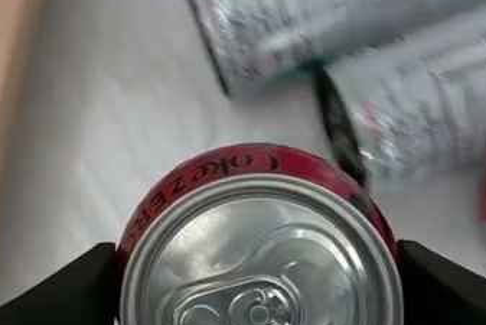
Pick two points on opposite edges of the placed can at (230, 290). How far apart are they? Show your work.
Physical size ≈ 5.3 cm
Endpoints: (122, 293), (399, 287)
Apparent size = √((399 - 122)² + (293 - 287)²) = 277 px
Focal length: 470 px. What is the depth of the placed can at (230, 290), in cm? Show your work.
Depth = focal length · physical size / apparent size = 470 · 5.3 / 277 = 9.0 cm
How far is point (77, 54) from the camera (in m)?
0.24
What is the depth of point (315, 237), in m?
0.09
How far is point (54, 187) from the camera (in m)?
0.23
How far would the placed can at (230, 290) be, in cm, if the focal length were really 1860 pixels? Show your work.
Depth = focal length · physical size / apparent size = 1860 · 5.3 / 277 = 35.6 cm
